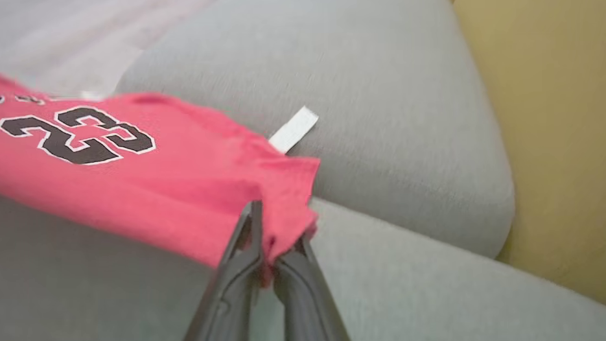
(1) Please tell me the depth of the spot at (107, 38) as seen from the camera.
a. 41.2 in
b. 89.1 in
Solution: a.
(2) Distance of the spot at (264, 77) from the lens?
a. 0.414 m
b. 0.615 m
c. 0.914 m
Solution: a.
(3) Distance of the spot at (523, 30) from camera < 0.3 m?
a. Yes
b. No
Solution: b.
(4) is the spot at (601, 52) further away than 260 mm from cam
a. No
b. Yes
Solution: b.
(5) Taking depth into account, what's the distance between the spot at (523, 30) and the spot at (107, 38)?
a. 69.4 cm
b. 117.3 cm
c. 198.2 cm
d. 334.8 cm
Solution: b.
